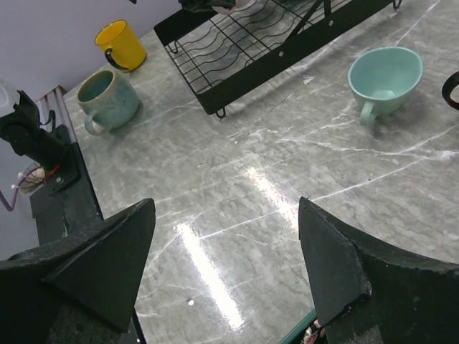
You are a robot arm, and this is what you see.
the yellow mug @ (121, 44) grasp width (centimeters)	11.7
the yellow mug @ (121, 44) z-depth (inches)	25.1
